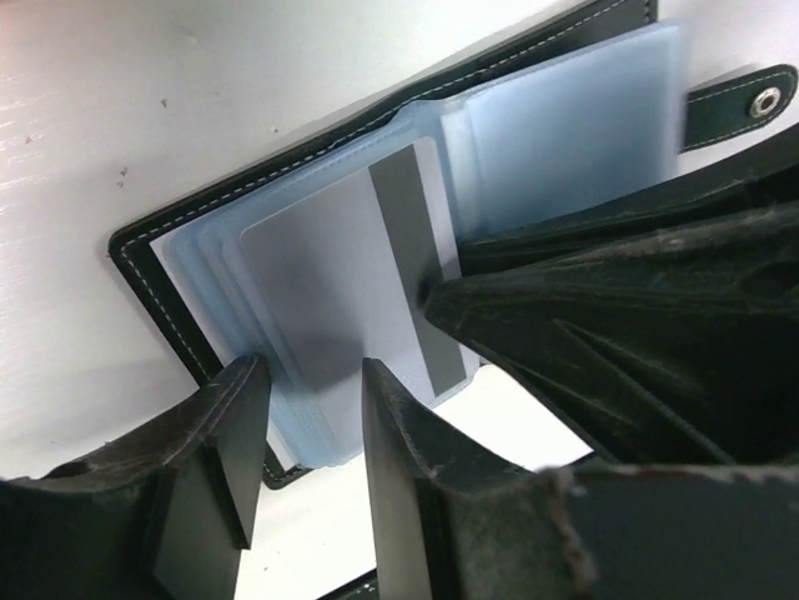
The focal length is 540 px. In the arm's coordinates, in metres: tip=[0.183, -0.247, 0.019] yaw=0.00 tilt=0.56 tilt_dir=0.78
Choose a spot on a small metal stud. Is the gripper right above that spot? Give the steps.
Small metal stud: pixel (764, 103)
Spot straight below the gripper: (306, 358)
Gap right in the image ≈ 0.174 m
Gap up in the image ≈ 0.058 m
Image right, in the arm's axes = (cos(yaw), sin(yaw)) = (cos(0.00), sin(0.00)) = (1.000, 0.000)
Image up, in the arm's axes = (-sin(yaw), cos(yaw)) = (0.000, 1.000)
Move = gap right × image right + gap up × image up = 0.174 × (1.000, 0.000) + 0.058 × (0.000, 1.000) = (0.174, 0.058) m
Goal = tip + move = (0.183, -0.247) + (0.174, 0.058) = (0.357, -0.189) m
Distance to move = √(0.174² + 0.058²) = 0.183 m
Lined up (within 0.02 m)? 0.183 ≥ 0.02, so no
